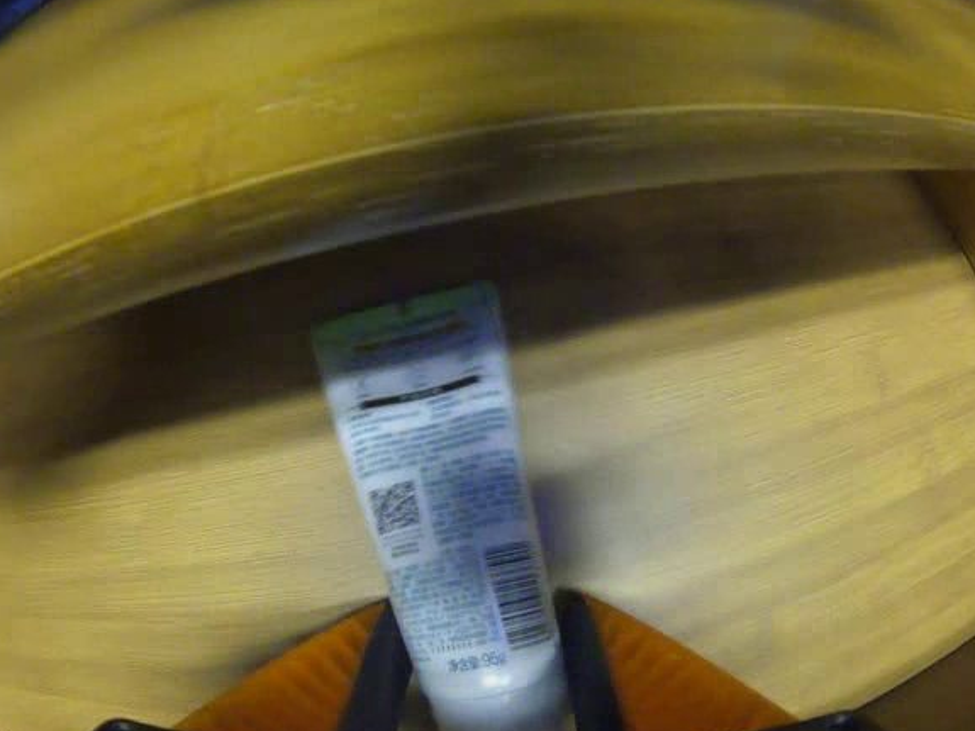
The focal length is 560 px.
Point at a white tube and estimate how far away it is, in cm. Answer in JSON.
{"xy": [416, 368], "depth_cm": 12.3}
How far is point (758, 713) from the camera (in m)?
0.068
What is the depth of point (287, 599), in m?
0.133
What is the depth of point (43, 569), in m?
0.133
